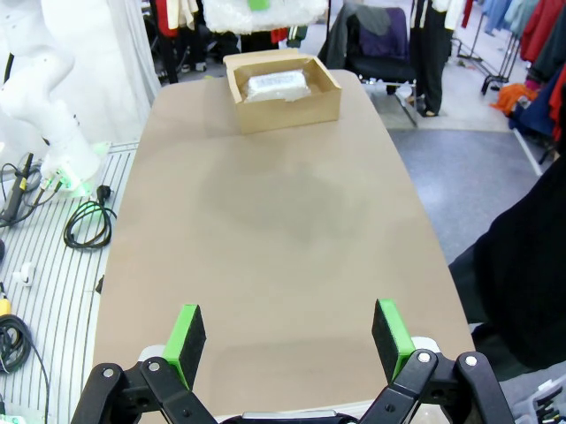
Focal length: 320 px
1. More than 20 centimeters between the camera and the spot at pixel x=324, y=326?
yep
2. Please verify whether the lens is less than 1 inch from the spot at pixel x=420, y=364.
nope
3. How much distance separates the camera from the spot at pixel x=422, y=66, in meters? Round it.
Maybe 2.03 meters.
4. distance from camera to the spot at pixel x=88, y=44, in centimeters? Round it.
That's 137 centimeters.
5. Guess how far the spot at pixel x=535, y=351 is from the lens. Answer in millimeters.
Close to 456 millimeters.
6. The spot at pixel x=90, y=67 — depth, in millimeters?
Close to 1483 millimeters.
